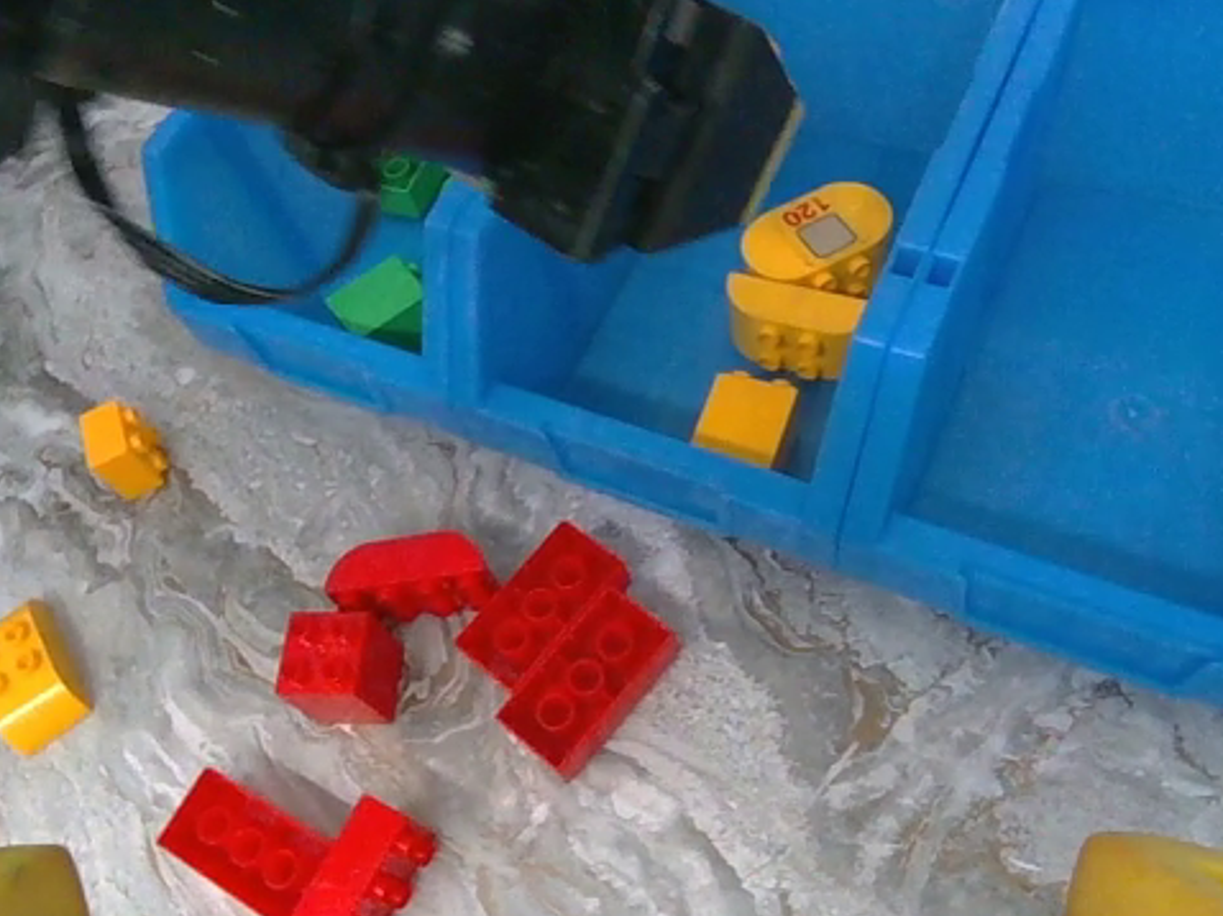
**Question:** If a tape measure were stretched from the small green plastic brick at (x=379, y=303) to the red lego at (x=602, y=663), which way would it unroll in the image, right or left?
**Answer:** Right

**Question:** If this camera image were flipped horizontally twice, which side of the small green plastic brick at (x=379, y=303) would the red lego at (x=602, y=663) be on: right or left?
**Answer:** Right

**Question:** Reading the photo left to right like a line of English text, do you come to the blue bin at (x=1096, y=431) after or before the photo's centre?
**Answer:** After

